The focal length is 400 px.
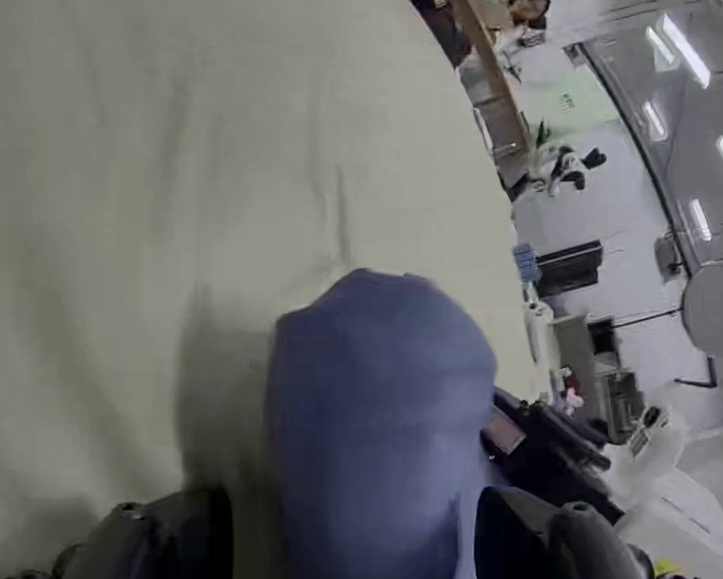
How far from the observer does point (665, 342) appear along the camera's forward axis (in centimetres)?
436.3

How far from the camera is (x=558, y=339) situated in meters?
3.447

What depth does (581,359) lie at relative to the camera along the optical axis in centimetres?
328.1

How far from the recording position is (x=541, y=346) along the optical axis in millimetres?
741

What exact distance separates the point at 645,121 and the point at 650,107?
36.1cm

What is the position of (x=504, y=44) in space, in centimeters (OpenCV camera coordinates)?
(93.0, -160.5, 217.6)

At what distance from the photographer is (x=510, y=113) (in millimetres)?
1950

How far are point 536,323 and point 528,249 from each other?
295 mm

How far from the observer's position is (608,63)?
572.7 cm

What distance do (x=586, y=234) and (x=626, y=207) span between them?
705mm

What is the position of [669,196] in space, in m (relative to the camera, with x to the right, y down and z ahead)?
(4.744, -1.506, 4.861)

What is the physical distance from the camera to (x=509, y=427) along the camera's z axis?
22.7 cm

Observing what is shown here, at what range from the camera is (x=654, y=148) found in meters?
5.110

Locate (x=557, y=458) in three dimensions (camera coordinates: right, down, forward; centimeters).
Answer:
(11.7, 9.9, 20.4)

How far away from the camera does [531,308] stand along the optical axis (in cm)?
76.4
